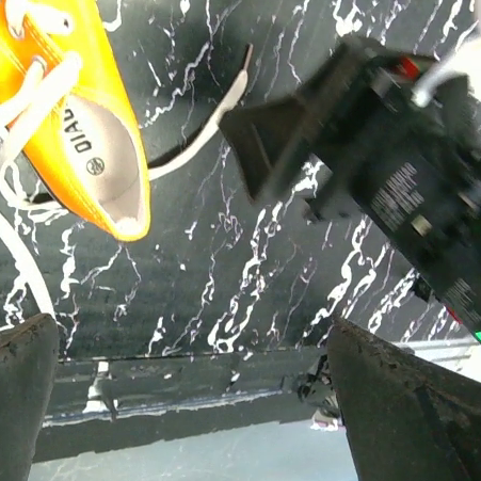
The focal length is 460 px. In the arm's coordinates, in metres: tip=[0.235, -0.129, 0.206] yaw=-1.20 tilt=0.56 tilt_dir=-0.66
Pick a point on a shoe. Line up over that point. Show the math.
Shoe: at (29, 48)
Spot straight below the gripper: (73, 166)
Offset right in the picture: about -0.012 m
Offset up in the picture: about 0.060 m
Picture right, in the arm's axes = (cos(yaw), sin(yaw)) = (cos(-1.20), sin(-1.20)) = (0.362, -0.932)
Picture up, in the arm's axes = (-sin(yaw), cos(yaw)) = (0.932, 0.362)
Move = offset right * picture right + offset up * picture up = -0.012 * (0.362, -0.932) + 0.060 * (0.932, 0.362) = (0.052, 0.033) m
New position = tip + move = (0.235, -0.129) + (0.052, 0.033) = (0.287, -0.096) m
Length of the move = sqrt(0.052^2 + 0.033^2) = 0.062 m
Lined up before moving (within 0.02 m)? 0.062 >= 0.02, so no
